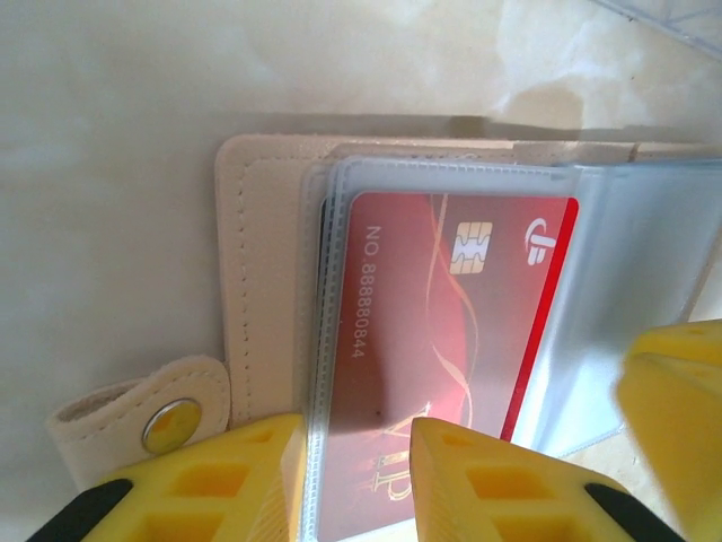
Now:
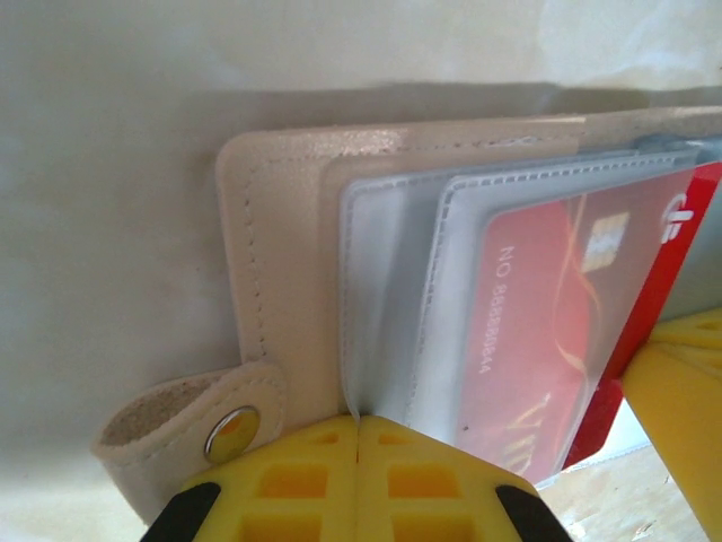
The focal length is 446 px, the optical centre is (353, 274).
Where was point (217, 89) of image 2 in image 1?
[250, 82]
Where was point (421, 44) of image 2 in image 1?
[409, 50]
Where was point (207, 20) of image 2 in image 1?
[245, 26]
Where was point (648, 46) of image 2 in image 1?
[578, 58]
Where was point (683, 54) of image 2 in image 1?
[604, 66]
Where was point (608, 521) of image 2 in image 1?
hidden
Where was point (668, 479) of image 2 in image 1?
[634, 459]
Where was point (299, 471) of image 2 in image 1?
moved
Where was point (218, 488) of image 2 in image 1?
on the gripper
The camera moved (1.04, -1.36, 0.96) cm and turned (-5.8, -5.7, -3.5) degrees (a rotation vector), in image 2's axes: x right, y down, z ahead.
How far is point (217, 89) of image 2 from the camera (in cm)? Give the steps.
Same point in image 1: (250, 82)
Lens distortion: small
With the camera's turn undone = (250, 82) rotated by (5.8, 5.7, 3.5) degrees = (305, 25)
Disparity in x = 305 - 217 = 88 px
Pixels from centre = 305 - 353 = -48 px
Depth = (focal length * move right - pixels from centre * move ahead) / disparity = (446 * 1.04 - (-48) * 0.96) / 88 = (463.84 - (-46.08)) / 88 = 509.92 / 88 = 5.8 cm
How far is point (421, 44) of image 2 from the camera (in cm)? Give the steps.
Same point in image 1: (409, 50)
Lens distortion: small
With the camera's turn undone = (409, 50) rotated by (5.8, 5.7, 3.5) degrees = (476, -9)
Disparity in x = 476 - 421 = 55 px
Pixels from centre = 476 - 353 = 123 px
Depth = (focal length * move right - pixels from centre * move ahead) / disparity = (446 * 1.04 - 123 * 0.96) / 55 = (463.84 - 118.08) / 55 = 345.76 / 55 = 6.3 cm
